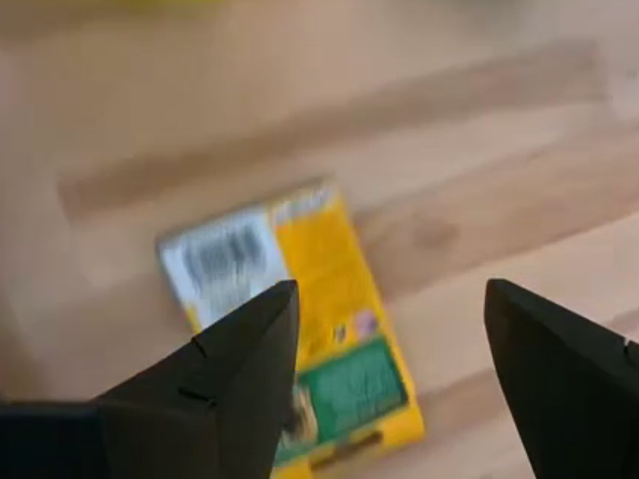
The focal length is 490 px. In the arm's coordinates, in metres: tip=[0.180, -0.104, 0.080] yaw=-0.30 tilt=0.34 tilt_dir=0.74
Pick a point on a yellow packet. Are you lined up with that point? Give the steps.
Yellow packet: pixel (331, 277)
Spot straight below the gripper: (339, 247)
Gap right in the picture ≈ -0.004 m
Gap up in the picture ≈ -0.012 m
Picture right, in the arm's axes = (cos(yaw), sin(yaw)) = (cos(-0.30), sin(-0.30)) = (0.955, -0.296)
Picture up, in the arm's axes = (-sin(yaw), cos(yaw)) = (0.296, 0.955)
Move = gap right * picture right + gap up * picture up = -0.004 * (0.955, -0.296) + (-0.012) * (0.296, 0.955) = (-0.007, -0.010) m
Goal = tip + move = (0.180, -0.104) + (-0.007, -0.010) = (0.173, -0.114) m
Length of the move = sqrt((-0.007)^2 + (-0.010)^2) = 0.012 m
Lined up (within 0.02 m)? 0.012 < 0.02, so yes
